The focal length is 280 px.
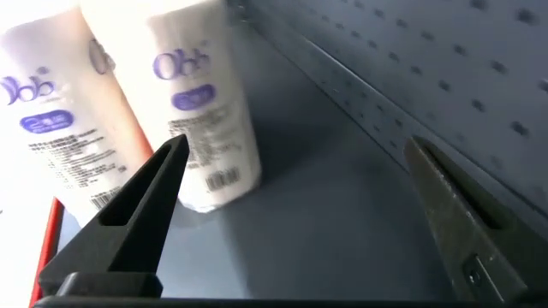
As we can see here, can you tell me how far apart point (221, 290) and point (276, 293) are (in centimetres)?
4.0

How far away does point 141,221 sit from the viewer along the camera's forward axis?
8.5 centimetres

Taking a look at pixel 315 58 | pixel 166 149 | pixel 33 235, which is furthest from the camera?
pixel 315 58

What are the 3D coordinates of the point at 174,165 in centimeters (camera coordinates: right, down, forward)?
(-4.1, 0.5, 11.6)

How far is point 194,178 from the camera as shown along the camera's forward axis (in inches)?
8.14

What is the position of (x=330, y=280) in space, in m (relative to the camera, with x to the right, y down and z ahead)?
(0.040, 0.090, 0.198)

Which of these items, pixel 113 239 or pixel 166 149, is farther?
pixel 166 149

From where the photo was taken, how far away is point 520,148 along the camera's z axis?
0.159 meters

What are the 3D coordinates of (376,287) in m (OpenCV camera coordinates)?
(0.071, 0.093, 0.192)

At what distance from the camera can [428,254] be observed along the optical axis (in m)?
0.206

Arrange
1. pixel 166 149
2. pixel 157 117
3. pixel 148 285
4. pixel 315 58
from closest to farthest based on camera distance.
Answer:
pixel 148 285, pixel 166 149, pixel 157 117, pixel 315 58

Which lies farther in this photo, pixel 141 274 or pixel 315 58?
pixel 315 58

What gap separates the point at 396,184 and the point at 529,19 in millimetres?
145

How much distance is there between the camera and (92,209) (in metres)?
0.211

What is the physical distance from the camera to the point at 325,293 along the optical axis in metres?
0.193

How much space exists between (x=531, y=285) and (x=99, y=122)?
20.7cm

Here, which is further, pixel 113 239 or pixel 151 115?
pixel 151 115

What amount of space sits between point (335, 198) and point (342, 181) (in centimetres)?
1.9

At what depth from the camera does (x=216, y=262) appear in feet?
0.704

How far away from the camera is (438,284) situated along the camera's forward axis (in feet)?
0.630

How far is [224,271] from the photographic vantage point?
0.210 metres

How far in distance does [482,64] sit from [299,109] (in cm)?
18.3

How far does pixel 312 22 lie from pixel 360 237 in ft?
0.759
